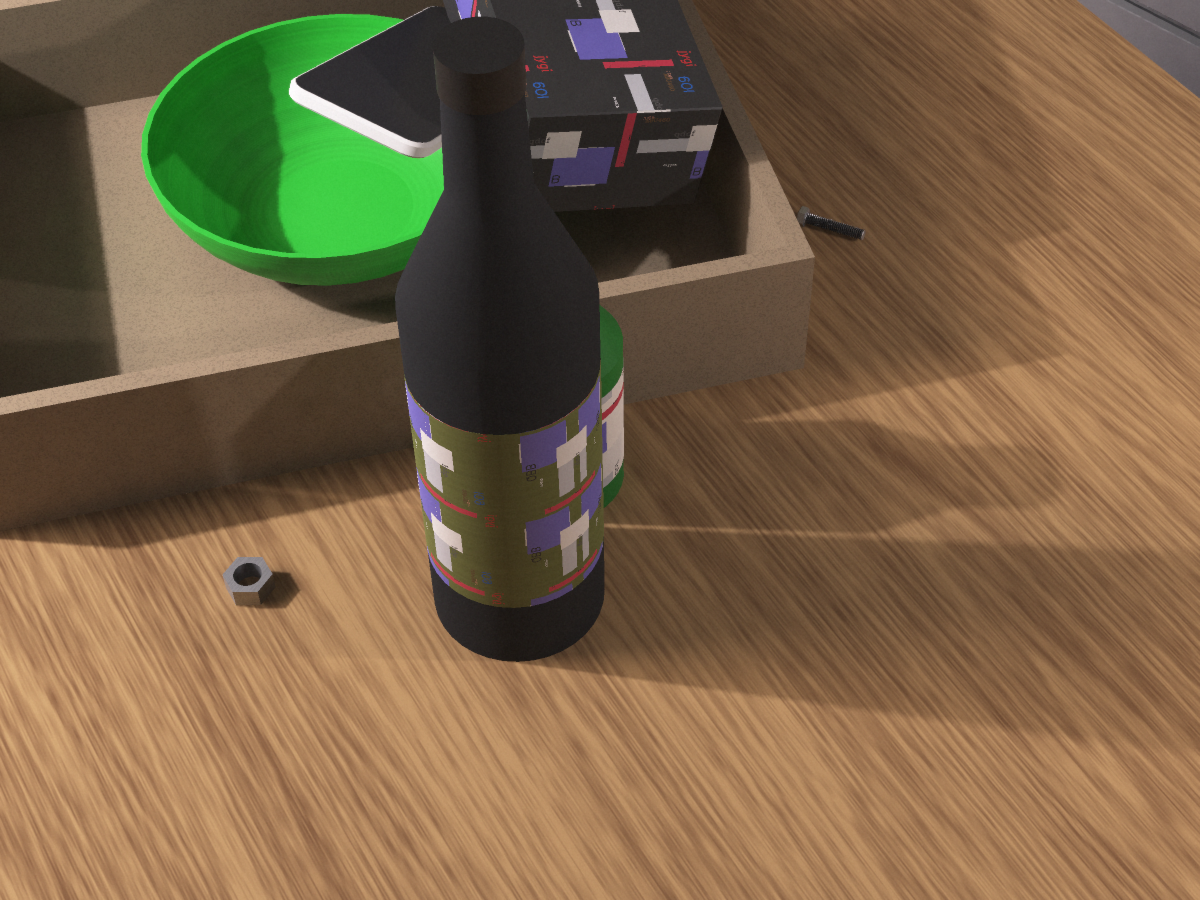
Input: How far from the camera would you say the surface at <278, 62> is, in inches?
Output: Around 40.8in
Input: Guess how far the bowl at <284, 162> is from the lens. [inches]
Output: Around 40.8in
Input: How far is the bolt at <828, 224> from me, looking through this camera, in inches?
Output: Around 39.5in
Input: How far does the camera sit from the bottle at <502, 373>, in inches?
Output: Around 27.4in
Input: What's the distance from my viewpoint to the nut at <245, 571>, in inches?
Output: Around 34.0in
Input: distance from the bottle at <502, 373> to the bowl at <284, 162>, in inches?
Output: Around 15.2in
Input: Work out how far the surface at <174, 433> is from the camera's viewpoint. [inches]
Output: Around 34.1in
